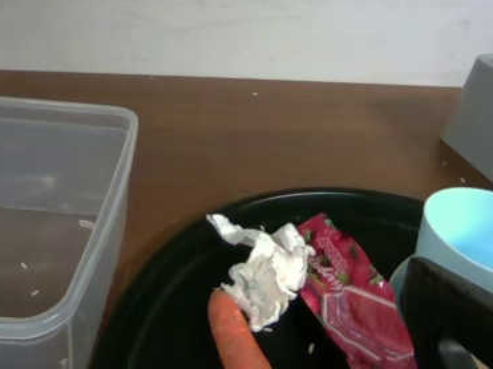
The side of the gripper that the paper ball near (265,274) is on is the right.
Along the gripper's pointing direction, the paper ball near (265,274) lies ahead of the fingertips by 144 mm.
